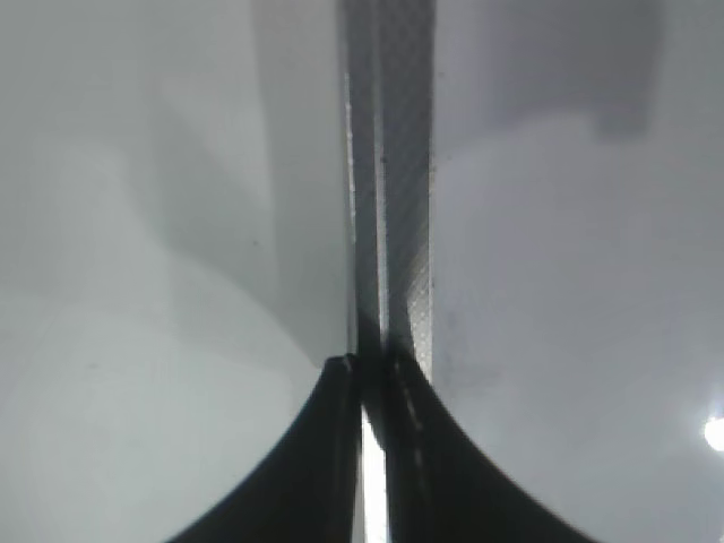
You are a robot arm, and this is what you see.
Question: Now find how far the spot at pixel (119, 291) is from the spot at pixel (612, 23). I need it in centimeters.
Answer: 12.9 centimeters

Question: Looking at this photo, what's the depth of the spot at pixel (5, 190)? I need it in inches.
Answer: 5.0 inches

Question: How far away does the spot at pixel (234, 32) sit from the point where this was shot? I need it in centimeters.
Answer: 11.9 centimeters

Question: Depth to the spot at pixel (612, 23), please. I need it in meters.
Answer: 0.123 meters

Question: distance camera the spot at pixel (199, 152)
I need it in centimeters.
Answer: 12.6 centimeters

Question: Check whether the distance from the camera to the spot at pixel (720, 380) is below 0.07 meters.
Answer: no

